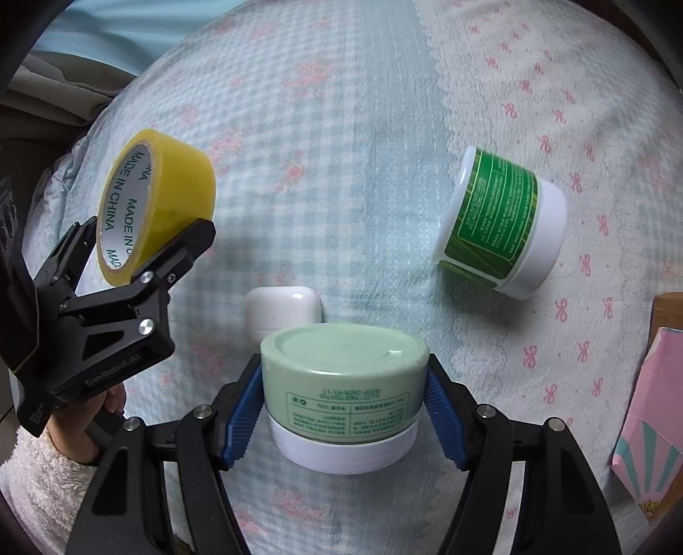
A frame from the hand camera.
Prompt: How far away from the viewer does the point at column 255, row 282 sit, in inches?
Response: Roughly 7 inches

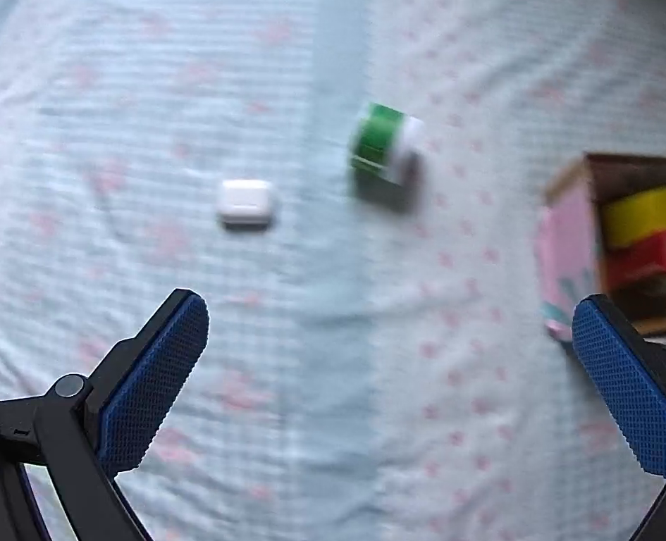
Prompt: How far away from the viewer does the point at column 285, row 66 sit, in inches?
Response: Roughly 18 inches

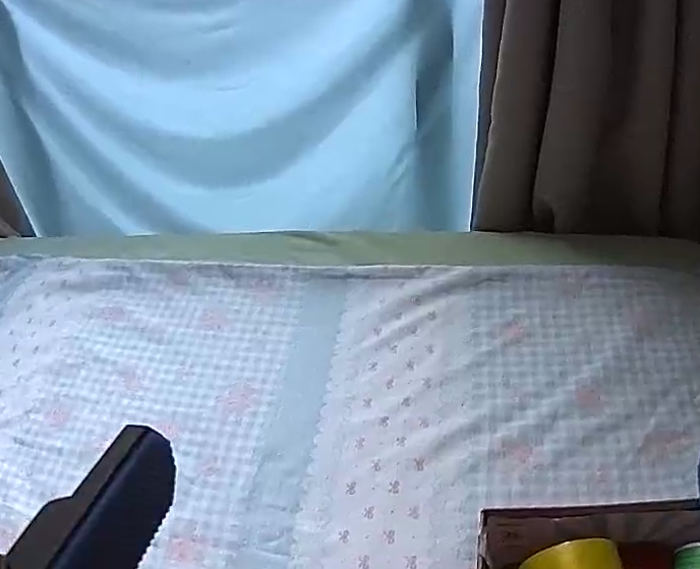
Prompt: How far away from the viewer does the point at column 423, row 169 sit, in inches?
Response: Roughly 44 inches

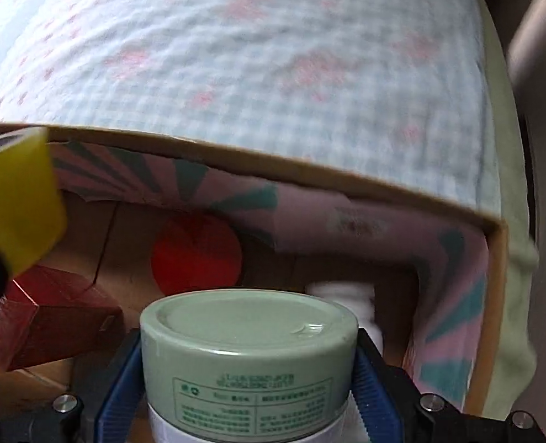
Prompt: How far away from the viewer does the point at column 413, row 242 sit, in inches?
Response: Roughly 6 inches

